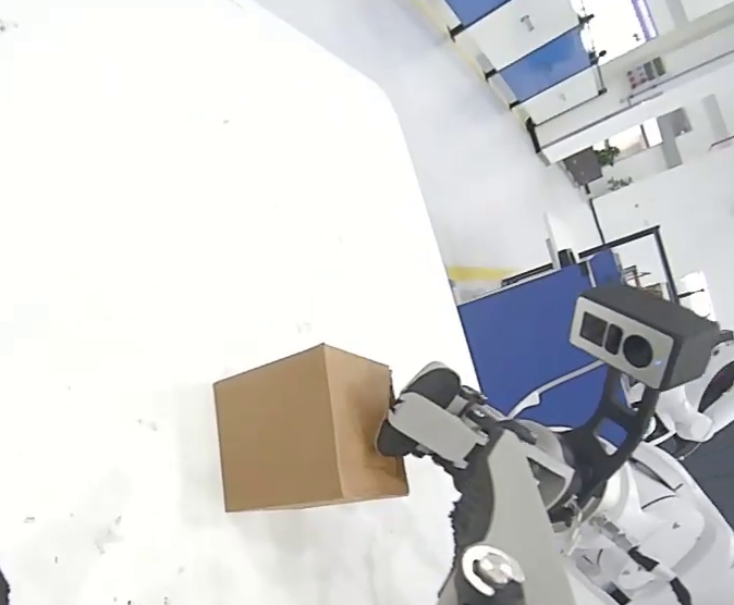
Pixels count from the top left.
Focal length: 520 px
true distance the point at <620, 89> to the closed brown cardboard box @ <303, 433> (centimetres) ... 711.5
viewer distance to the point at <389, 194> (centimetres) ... 69.3
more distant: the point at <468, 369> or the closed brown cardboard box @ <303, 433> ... point at <468, 369>
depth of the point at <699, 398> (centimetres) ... 237.8
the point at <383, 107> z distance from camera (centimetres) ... 78.8
